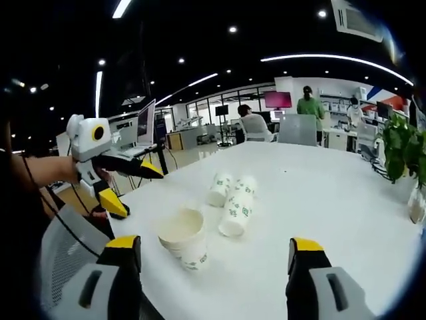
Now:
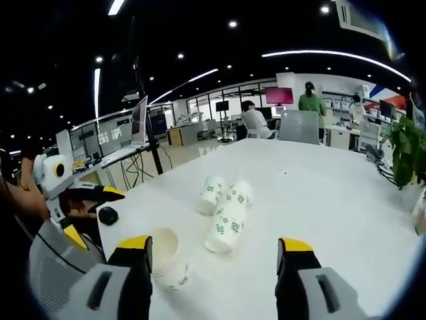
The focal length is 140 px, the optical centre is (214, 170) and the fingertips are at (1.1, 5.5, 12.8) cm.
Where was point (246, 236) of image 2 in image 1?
[254, 222]
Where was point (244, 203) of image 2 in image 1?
[251, 194]
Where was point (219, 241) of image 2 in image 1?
[233, 222]
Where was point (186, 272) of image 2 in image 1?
[206, 249]
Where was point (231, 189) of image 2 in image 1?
[238, 182]
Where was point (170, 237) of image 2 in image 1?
[194, 215]
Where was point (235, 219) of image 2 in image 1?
[245, 205]
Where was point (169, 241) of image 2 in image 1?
[192, 219]
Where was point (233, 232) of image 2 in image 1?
[244, 215]
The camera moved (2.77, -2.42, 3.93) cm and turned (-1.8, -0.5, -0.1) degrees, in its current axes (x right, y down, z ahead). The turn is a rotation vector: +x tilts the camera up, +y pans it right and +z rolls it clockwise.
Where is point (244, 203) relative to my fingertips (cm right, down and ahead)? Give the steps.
In image 1: (251, 194)
Lens distortion: too large to triangulate
Depth by eye ≈ 29.4 cm
Right of the camera ≈ 6.6 cm
Down from the camera ≈ 7.1 cm
Offset = (right, down, depth) - fingertips = (6.6, 7.1, 29.4) - (1.1, 5.5, 12.8) = (5.5, 1.6, 16.6) cm
Would closing now pinch that exact spot? no
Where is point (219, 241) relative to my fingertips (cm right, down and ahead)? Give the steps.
In image 1: (233, 222)
Lens distortion: too large to triangulate
Depth by eye ≈ 20.3 cm
Right of the camera ≈ 0.8 cm
Down from the camera ≈ 11.1 cm
Offset = (right, down, depth) - fingertips = (0.8, 11.1, 20.3) - (1.1, 5.5, 12.8) = (-0.3, 5.6, 7.5) cm
Would closing now pinch that exact spot? no
